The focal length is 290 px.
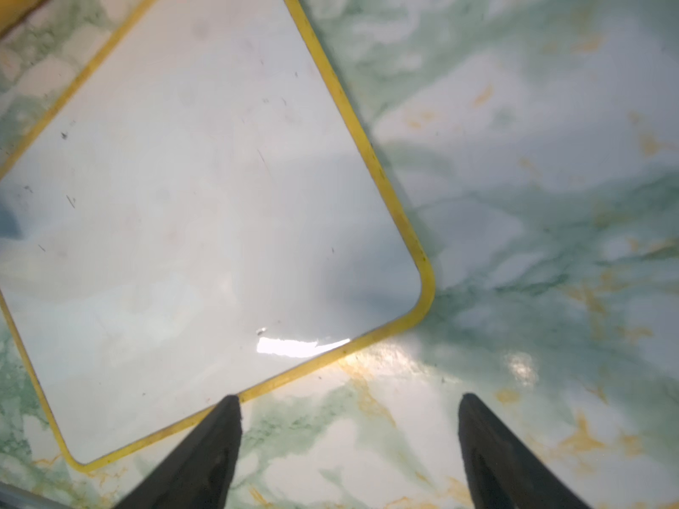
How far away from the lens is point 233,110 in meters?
0.150

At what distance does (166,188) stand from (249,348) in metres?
0.099

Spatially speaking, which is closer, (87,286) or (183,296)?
(183,296)

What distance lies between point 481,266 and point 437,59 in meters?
0.087

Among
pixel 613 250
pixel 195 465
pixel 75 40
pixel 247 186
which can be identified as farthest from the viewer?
pixel 75 40

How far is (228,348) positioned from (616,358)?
7.23 inches

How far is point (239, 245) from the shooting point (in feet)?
0.515

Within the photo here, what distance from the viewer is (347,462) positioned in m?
0.153

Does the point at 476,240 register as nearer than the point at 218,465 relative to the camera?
No

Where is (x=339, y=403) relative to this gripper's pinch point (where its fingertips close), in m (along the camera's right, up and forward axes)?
(-0.001, -0.024, 0.055)

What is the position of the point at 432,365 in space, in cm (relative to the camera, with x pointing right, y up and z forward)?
(4.4, -4.9, 13.6)

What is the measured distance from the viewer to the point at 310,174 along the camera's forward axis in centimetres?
14.2

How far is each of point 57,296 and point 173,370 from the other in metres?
0.106

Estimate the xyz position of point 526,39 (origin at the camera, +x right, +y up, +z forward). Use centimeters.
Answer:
(7.5, 8.1, 11.4)

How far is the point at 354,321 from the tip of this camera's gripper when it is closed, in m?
0.052

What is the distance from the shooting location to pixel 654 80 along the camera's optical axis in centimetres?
10.4

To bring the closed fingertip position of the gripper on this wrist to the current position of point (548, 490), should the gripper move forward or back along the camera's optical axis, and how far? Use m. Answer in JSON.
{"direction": "back", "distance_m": 0.038}

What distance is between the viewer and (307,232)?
14.6cm

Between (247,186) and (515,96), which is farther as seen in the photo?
(247,186)

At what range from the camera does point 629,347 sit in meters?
0.115

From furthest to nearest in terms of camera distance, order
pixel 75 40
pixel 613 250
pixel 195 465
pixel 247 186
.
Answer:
1. pixel 75 40
2. pixel 247 186
3. pixel 613 250
4. pixel 195 465

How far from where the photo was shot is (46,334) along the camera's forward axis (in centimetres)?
20.8

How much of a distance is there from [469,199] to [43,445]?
0.342 metres

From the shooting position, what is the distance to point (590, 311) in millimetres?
117

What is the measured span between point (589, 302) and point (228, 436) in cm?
14.6

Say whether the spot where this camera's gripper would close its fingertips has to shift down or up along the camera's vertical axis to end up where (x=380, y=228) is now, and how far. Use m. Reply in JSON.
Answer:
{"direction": "up", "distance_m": 0.061}

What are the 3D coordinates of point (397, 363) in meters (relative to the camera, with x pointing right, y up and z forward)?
(0.028, -0.050, 0.141)
